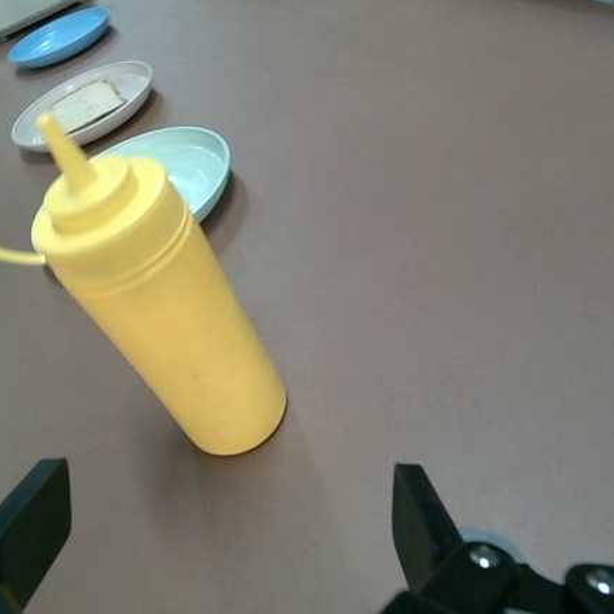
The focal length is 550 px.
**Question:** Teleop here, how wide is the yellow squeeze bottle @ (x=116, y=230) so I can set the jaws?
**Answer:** Maybe 0.058 m.

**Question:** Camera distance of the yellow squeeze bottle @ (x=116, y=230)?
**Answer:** Maybe 0.204 m.

